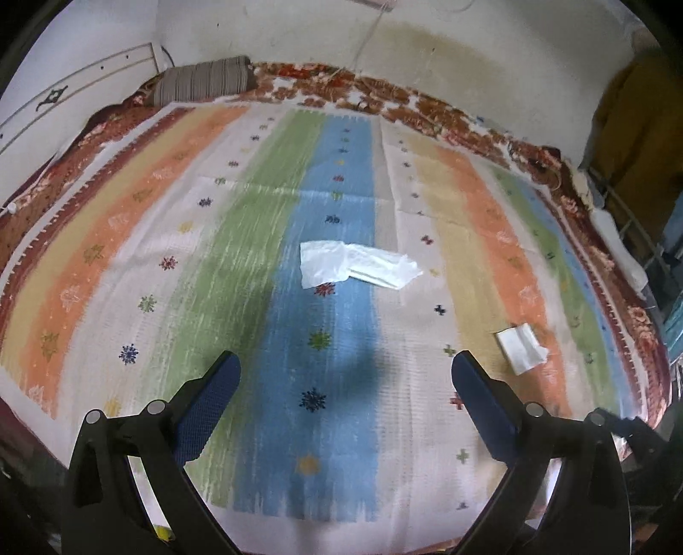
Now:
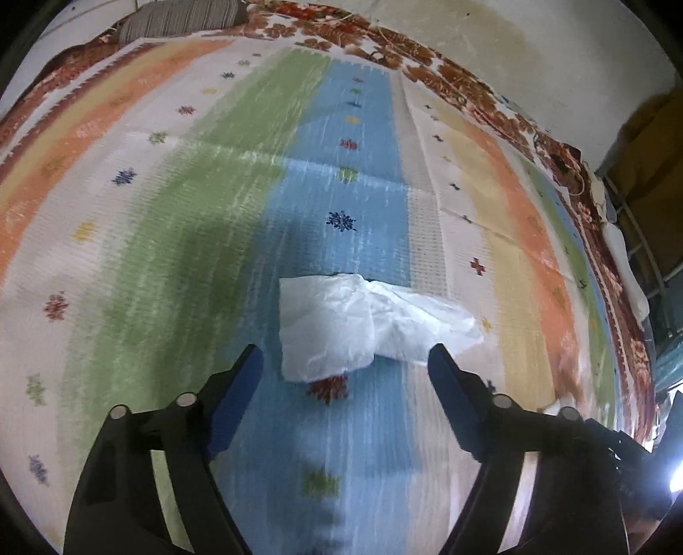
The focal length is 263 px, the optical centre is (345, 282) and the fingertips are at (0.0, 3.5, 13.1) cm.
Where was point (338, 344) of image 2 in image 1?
[328, 266]
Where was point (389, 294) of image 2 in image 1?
[357, 248]
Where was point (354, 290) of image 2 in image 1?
[337, 245]
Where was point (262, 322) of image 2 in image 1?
[291, 264]
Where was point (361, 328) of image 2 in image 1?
[340, 260]
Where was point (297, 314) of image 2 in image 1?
[308, 255]
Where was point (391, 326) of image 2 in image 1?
[358, 260]
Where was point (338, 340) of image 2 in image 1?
[328, 264]
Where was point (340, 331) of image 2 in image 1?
[329, 261]
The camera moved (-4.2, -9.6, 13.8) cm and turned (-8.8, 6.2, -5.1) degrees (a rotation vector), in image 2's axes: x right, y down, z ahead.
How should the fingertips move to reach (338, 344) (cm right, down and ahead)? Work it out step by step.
Same point in image 1: (328, 266)
Lens distortion: small
Corrected for the turn = (328, 266) rotated by (8.8, -6.2, 5.1) degrees = (302, 221)
Disparity in y = 221 − 344 = -123 px
Pixels from centre = 221 − 282 = -61 px
Depth = (focal length × move down − pixels from centre × move ahead) ÷ disparity = (263 × (-9.6) − (-61) × 13.8) ÷ (-123) = (-2524.8 − (-841.8)) ÷ (-123) = -1683 ÷ (-123) = 13.7 cm
Right of the camera = (x − centre x) × depth ÷ focal length = (338 − 345) × 13.7 ÷ 263 = -0.4 cm
Down from the camera = (y − centre y) × depth ÷ focal length = (344 − 282) × 13.7 ÷ 263 = 3.2 cm
From the fingertips = (right, down, depth) − fingertips = (-0.4, 3.2, 13.7) − (0.0, 3.5, 13.1) = (-0.4, -0.3, 0.6) cm
Would the fingertips close on that exact spot? maybe
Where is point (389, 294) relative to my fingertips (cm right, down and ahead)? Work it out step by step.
Same point in image 1: (357, 248)
Lens distortion: small
Corrected for the turn = (357, 248) rotated by (8.8, -6.2, 5.1) degrees = (333, 206)
Disparity in y = 206 − 294 = -88 px
Pixels from centre = 206 − 282 = -76 px
Depth = (focal length × move down − pixels from centre × move ahead) ÷ disparity = (263 × (-9.6) − (-76) × 13.8) ÷ (-88) = (-2524.8 − (-1048.8)) ÷ (-88) = -1476 ÷ (-88) = 16.8 cm
Right of the camera = (x − centre x) × depth ÷ focal length = (389 − 345) × 16.8 ÷ 263 = 2.8 cm
Down from the camera = (y − centre y) × depth ÷ focal length = (294 − 282) × 16.8 ÷ 263 = 0.8 cm
From the fingertips = (right, down, depth) − fingertips = (2.8, 0.8, 16.8) − (0.0, 3.5, 13.1) = (2.8, -2.7, 3.7) cm
Would the fingertips close on that exact spot? no
